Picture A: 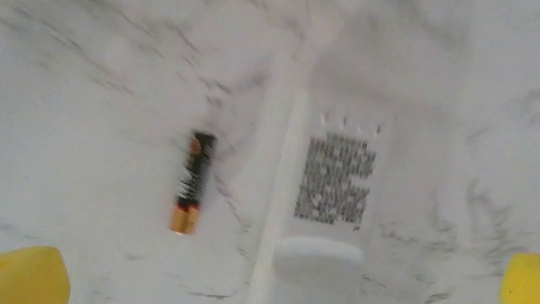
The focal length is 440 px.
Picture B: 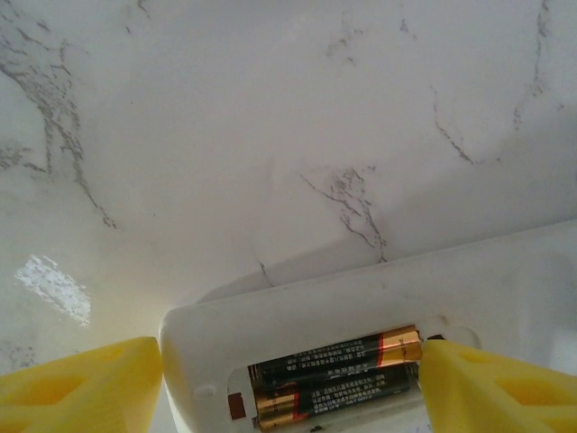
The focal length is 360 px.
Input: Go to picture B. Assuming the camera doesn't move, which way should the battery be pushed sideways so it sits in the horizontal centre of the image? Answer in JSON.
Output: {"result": "left"}
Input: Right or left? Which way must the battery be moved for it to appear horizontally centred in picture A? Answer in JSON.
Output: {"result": "right"}
